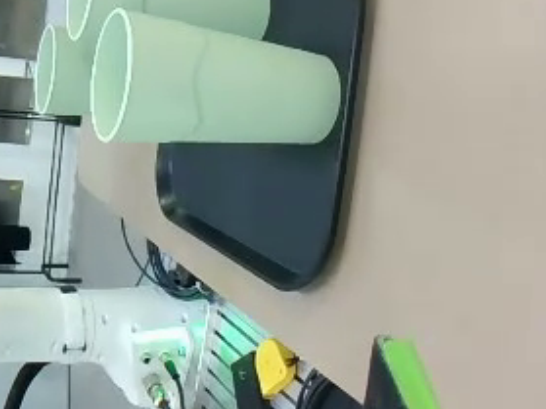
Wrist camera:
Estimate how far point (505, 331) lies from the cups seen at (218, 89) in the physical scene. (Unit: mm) 225 millimeters
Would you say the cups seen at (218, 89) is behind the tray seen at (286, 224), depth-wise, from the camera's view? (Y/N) N
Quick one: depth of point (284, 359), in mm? 795 millimeters
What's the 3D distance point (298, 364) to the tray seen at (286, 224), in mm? 306 millimeters
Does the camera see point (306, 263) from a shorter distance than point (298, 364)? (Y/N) Y
